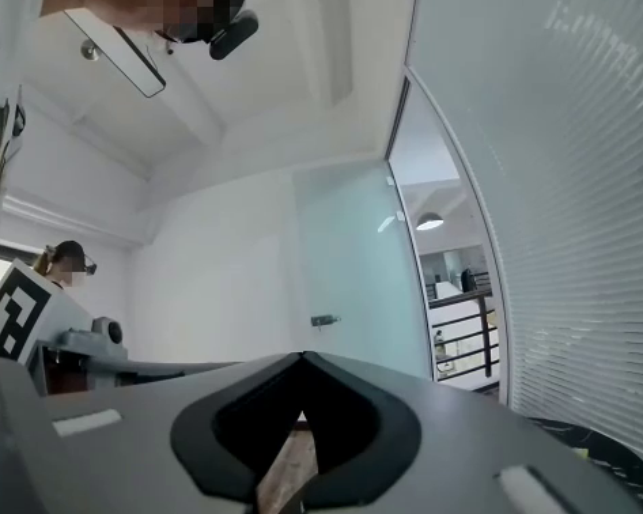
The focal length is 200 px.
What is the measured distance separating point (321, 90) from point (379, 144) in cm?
96.4

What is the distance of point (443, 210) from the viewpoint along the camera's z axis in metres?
3.276

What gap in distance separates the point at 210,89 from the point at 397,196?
221.6 cm

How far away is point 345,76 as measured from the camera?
1.850m

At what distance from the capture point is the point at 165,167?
7.077 feet

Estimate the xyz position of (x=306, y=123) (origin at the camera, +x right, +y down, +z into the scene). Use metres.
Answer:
(-0.146, -1.447, 1.988)

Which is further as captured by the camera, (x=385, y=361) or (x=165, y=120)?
(x=165, y=120)

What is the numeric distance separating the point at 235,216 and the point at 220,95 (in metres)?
1.415

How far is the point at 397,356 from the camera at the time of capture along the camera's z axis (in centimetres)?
146.5

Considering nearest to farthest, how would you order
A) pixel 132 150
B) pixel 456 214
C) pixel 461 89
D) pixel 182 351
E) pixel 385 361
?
pixel 461 89, pixel 385 361, pixel 182 351, pixel 132 150, pixel 456 214

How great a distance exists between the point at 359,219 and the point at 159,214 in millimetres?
2246

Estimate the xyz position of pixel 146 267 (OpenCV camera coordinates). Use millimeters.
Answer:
(-1980, 123, 1884)

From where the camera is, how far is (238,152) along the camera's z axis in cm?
201.7

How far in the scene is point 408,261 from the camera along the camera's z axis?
1.596 metres

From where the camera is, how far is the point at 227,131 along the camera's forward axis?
2.119 metres

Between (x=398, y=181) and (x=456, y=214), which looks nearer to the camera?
(x=398, y=181)

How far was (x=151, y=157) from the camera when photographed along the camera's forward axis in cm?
209.7

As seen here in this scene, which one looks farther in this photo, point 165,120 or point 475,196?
point 165,120

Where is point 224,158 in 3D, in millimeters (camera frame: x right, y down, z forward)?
(-1068, -1106, 2027)

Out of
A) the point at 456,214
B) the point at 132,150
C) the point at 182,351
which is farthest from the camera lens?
the point at 456,214

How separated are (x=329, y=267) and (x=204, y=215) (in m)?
1.380

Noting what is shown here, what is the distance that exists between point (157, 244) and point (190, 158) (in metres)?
1.123

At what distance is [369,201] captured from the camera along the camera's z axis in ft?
5.606
